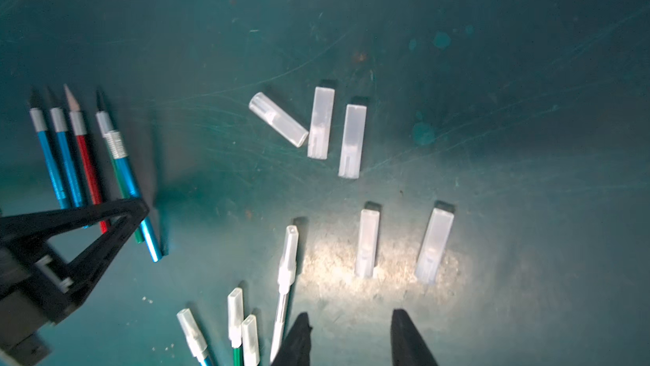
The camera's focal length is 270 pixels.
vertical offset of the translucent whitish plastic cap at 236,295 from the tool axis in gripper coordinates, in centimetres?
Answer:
8.9 centimetres down
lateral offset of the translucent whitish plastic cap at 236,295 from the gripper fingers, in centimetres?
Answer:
9.2 centimetres to the left
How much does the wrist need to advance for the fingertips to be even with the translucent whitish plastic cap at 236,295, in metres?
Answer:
0.093 metres
